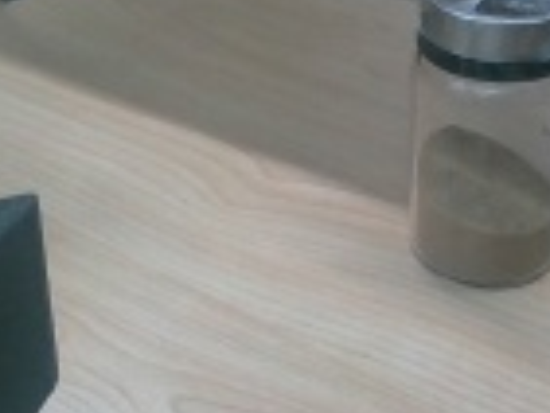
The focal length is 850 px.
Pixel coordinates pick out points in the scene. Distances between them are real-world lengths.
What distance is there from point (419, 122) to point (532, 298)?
8.0 cm

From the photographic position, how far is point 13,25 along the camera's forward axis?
585 millimetres

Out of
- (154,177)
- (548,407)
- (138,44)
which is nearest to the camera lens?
(548,407)

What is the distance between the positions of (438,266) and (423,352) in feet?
0.14

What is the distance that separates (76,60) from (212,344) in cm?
27.4

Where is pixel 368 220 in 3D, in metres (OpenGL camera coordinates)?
(0.042, -0.006, -0.370)

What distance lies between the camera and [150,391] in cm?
30.1

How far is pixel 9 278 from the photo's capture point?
8.5 centimetres

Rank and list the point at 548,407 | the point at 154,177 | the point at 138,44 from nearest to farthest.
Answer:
the point at 548,407
the point at 154,177
the point at 138,44

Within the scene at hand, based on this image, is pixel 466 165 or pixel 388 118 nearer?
pixel 466 165

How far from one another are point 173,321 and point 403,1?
0.33 m

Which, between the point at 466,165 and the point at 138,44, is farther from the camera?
the point at 138,44

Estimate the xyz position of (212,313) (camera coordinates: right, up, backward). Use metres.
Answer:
(-0.023, -0.041, -0.330)

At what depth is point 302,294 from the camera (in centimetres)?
33.4

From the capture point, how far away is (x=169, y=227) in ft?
1.25

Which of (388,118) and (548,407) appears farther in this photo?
(388,118)

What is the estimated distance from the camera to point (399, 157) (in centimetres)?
40.8

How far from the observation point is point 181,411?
292 millimetres

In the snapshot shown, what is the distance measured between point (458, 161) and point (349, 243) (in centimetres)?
7.3

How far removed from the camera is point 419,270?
0.34 m

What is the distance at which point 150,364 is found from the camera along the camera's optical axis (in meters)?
0.31

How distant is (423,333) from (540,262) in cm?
5.4

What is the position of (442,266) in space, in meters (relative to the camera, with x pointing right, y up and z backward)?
(0.066, -0.023, -0.328)
